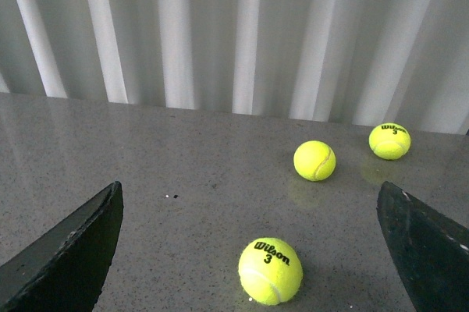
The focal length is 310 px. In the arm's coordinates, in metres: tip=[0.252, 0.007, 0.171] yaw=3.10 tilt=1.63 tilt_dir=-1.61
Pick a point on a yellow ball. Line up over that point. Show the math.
Yellow ball: pixel (269, 271)
Spot straight below the gripper: below the picture
Gap right in the picture: about 0.048 m
Gap up in the picture: about 0.139 m
Picture right, in the arm's axes = (cos(yaw), sin(yaw)) = (cos(3.10), sin(3.10)) = (-0.999, 0.042)
Picture up, in the arm's axes = (-sin(yaw), cos(yaw)) = (-0.042, -0.999)
Move = gap right * picture right + gap up * picture up = 0.048 * (-0.999, 0.042) + 0.139 * (-0.042, -0.999) = (-0.054, -0.137) m
Target = tip + move = (0.252, 0.007) + (-0.054, -0.137) = (0.198, -0.130) m
Distance to move = sqrt((-0.054)^2 + (-0.137)^2) = 0.147 m
Already lined up (within 0.02 m)? 0.147 >= 0.02, so no
